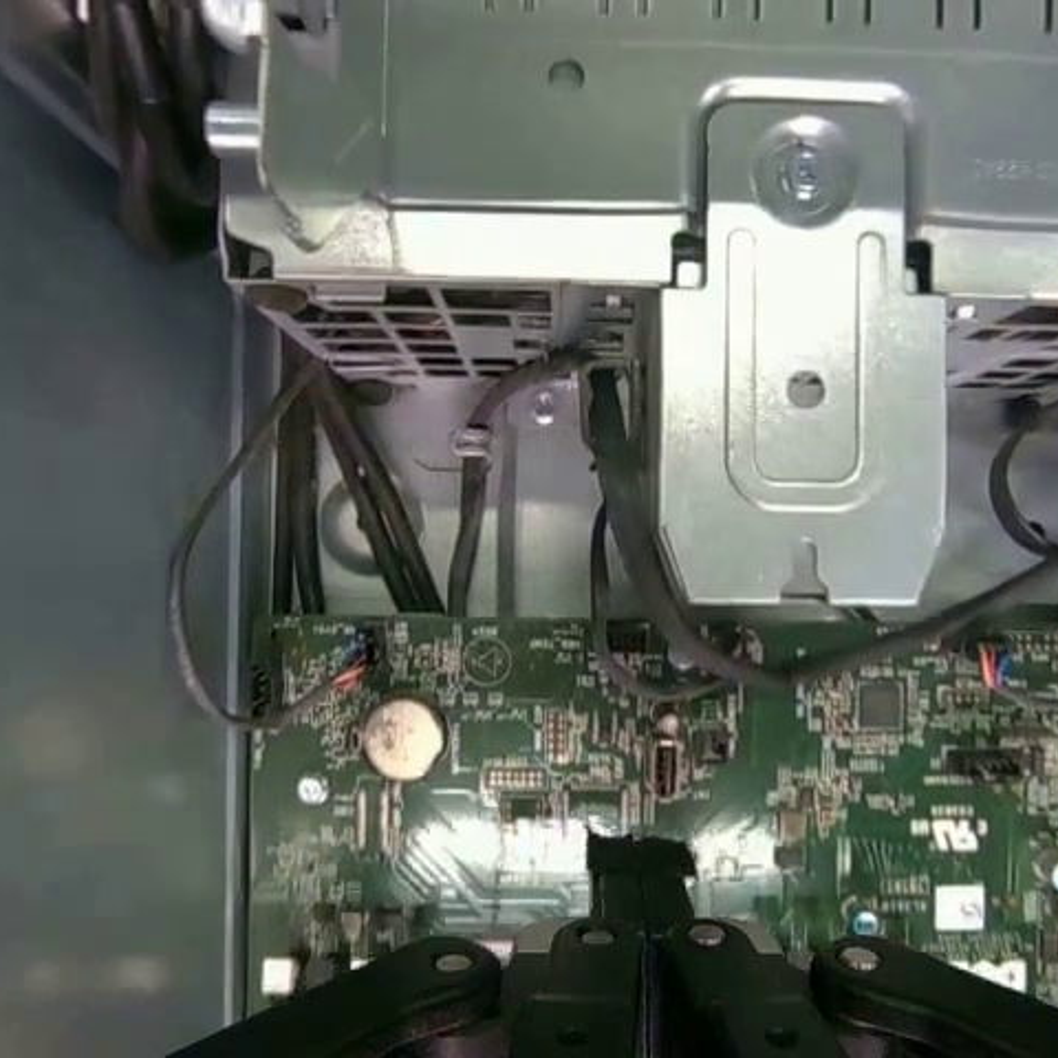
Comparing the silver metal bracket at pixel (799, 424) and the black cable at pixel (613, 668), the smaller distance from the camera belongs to the silver metal bracket.
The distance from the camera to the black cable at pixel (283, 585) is 235 millimeters.
